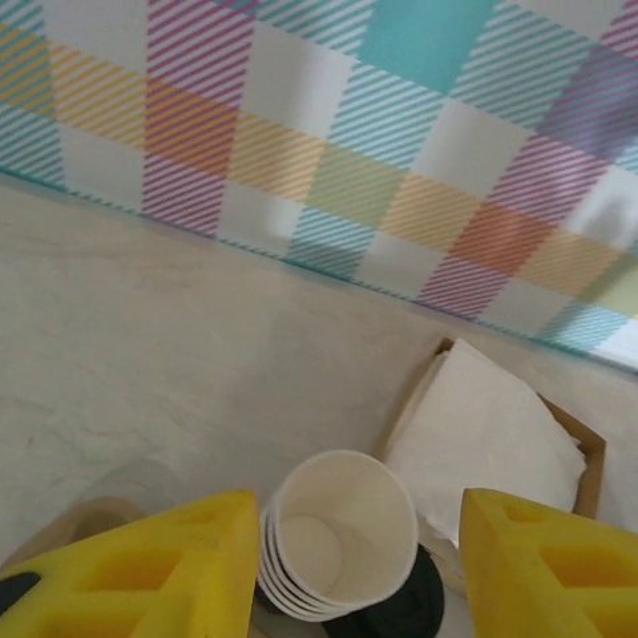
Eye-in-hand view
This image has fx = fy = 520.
lateral move to align with the black lid at (411, 612) = 0.04 m right
the black lid at (411, 612) above/below tool axis (wrist cam) = 0.30 m down
forward distance from the gripper tips along the gripper's axis to the black lid at (411, 612) = 0.19 m
